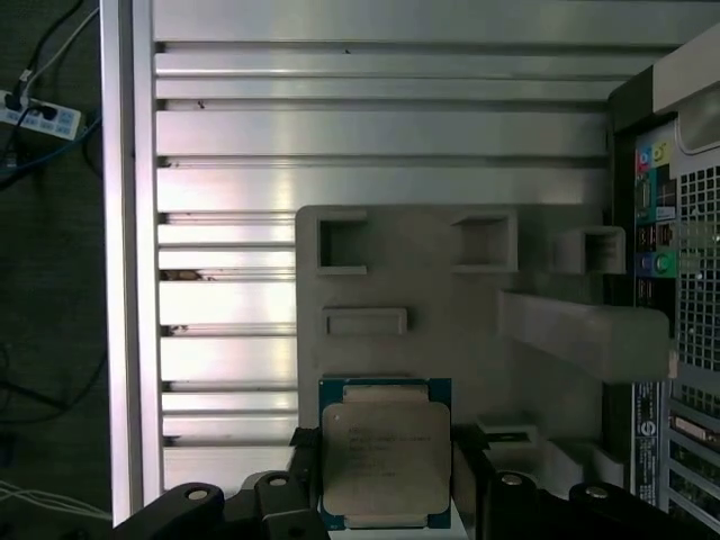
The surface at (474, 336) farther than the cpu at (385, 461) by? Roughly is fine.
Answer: 17 cm
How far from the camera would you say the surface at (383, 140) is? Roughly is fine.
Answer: 31 cm
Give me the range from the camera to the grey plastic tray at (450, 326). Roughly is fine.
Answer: 31 cm
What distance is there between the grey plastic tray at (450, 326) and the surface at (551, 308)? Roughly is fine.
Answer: 9 cm
